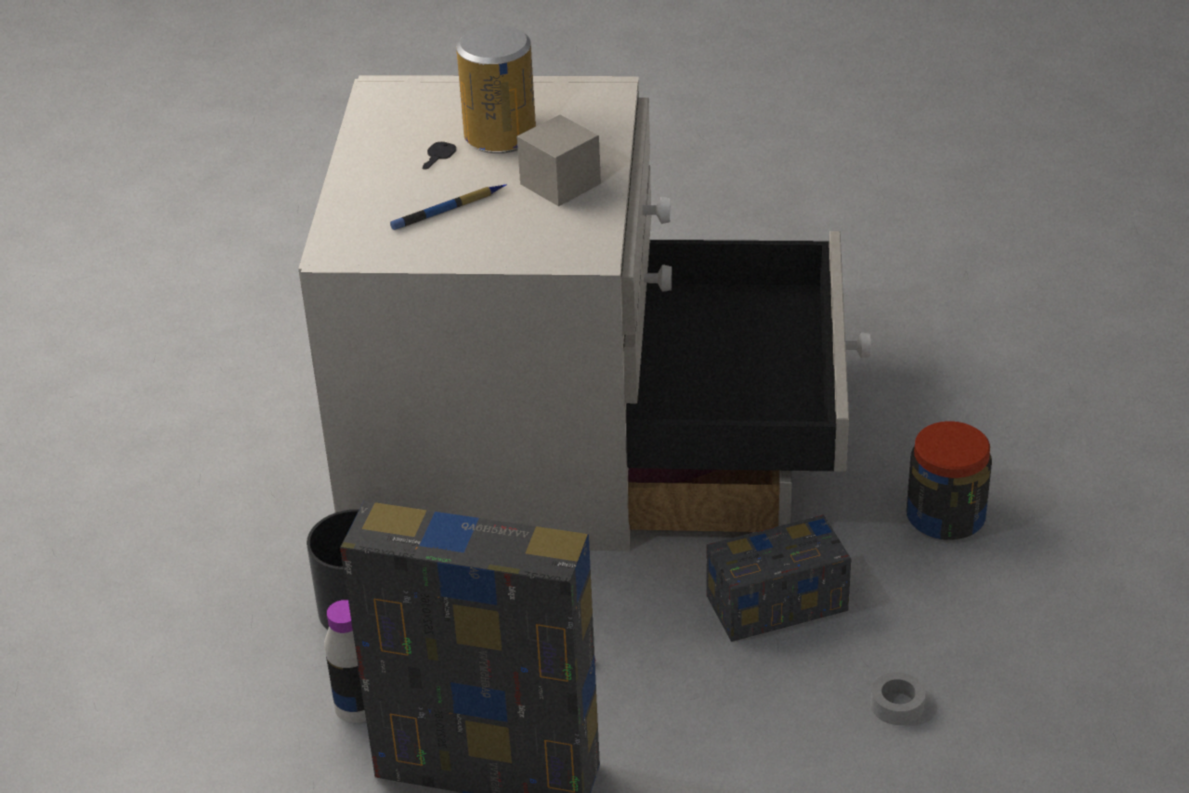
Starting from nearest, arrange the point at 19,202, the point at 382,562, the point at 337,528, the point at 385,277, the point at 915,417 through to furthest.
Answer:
the point at 382,562
the point at 385,277
the point at 337,528
the point at 915,417
the point at 19,202

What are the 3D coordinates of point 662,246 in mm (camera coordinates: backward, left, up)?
(-2328, -76, 167)

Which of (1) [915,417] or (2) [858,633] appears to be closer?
(2) [858,633]

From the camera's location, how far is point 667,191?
268.5cm

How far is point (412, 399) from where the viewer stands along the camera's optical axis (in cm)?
205.6

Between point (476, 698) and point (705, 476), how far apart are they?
48.7 cm

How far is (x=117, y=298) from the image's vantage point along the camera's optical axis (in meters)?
2.544

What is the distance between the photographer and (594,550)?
2168mm

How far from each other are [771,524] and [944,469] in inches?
7.34

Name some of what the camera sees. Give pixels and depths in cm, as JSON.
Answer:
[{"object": "block", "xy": [559, 160], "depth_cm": 200.8}]

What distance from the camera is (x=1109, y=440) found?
2.276 meters

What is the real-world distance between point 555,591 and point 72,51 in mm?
1623

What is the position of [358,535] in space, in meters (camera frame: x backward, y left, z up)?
(-1.767, 0.199, -0.117)

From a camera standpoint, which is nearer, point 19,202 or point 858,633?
point 858,633

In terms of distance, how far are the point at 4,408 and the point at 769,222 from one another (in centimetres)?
95.0

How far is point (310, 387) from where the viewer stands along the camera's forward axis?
7.860 feet

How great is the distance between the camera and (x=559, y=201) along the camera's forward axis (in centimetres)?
203.6

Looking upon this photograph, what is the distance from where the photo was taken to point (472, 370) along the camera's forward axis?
202.8 cm
